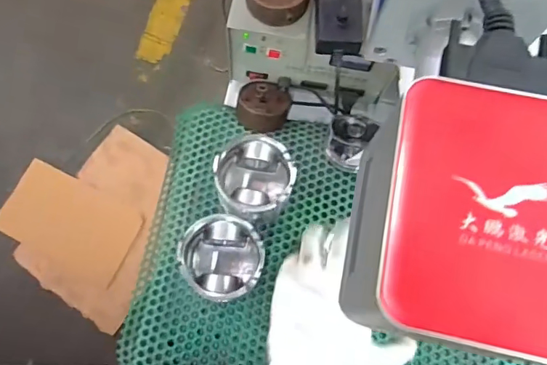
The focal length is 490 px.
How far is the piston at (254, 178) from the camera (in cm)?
58.9
